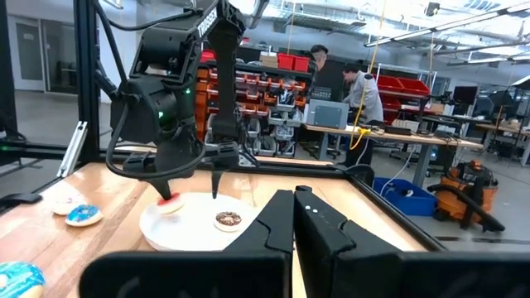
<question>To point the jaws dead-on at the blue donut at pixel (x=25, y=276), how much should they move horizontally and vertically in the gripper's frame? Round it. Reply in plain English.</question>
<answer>In the plane at right angles to the fingers, the tool must move to align with the blue donut at pixel (x=25, y=276) by 26 cm left and 16 cm down.</answer>
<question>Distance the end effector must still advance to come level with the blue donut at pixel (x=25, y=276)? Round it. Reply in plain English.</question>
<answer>Along where the gripper points, the separation between its tips and the blue donut at pixel (x=25, y=276) is 12 cm.</answer>
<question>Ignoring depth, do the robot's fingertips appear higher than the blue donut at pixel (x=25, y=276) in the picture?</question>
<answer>Yes.</answer>
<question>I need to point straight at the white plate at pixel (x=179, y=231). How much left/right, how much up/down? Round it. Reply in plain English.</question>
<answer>The alignment correction needed for the white plate at pixel (x=179, y=231) in the end effector's frame is 15 cm left and 21 cm down.</answer>
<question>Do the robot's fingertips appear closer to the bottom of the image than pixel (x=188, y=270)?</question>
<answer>No.</answer>
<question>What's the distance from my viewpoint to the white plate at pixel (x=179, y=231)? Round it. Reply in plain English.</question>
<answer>The white plate at pixel (x=179, y=231) appears at a camera distance of 42 cm.</answer>
